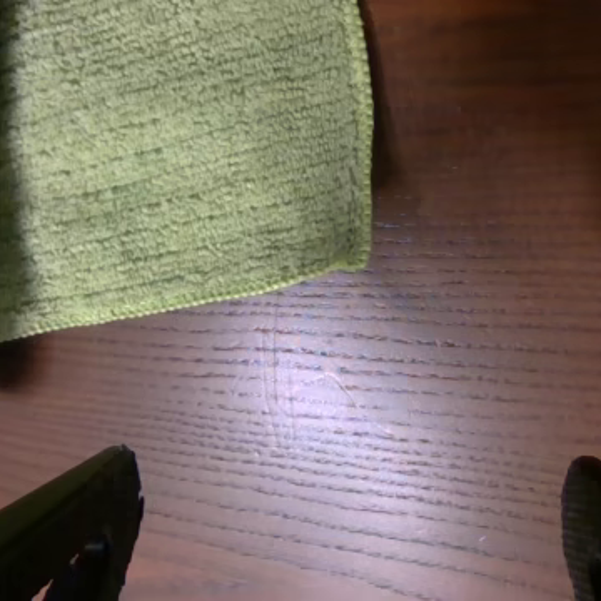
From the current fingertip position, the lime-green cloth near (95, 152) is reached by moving 7.3 centimetres to the left, 4.5 centimetres up and 8.6 centimetres forward.
